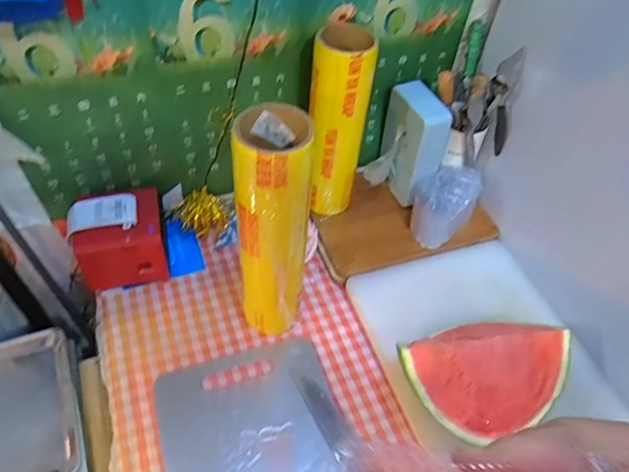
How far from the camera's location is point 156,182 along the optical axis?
2.732ft

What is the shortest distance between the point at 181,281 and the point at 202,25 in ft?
1.313

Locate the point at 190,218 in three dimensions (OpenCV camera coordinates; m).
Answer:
(-0.212, -0.030, 0.849)

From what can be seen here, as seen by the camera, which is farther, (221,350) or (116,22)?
(221,350)

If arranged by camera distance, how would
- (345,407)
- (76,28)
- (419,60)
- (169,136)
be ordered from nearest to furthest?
(76,28), (345,407), (169,136), (419,60)

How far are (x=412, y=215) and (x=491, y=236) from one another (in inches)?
6.48

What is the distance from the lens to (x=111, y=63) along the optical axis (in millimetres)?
677

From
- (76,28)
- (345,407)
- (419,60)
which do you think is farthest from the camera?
(419,60)

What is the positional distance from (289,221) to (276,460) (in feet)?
1.074

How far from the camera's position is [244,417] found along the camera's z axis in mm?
696

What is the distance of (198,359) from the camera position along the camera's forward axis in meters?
0.751

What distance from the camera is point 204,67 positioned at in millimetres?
731

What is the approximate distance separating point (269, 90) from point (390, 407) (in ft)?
1.699

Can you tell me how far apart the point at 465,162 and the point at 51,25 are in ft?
2.146

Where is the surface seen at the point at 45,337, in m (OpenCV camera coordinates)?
(-0.427, 0.162, 0.792)

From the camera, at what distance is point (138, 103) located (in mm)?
731

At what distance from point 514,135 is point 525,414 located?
46.2cm

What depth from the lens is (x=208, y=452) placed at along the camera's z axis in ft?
2.179

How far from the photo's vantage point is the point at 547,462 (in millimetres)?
380

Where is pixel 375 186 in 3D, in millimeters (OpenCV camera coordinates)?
(110, -90, 904)

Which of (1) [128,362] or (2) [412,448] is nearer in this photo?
(2) [412,448]

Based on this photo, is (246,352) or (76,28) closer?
(76,28)

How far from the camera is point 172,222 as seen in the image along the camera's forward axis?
882mm
